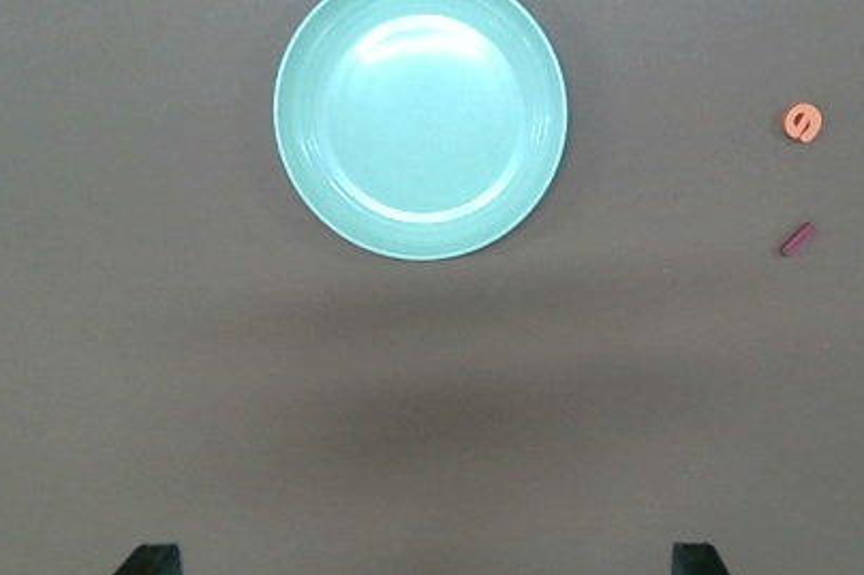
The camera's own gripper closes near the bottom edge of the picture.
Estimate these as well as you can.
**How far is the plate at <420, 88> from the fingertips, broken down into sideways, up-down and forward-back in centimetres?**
3.3 cm left; 13.6 cm up; 42.0 cm forward.

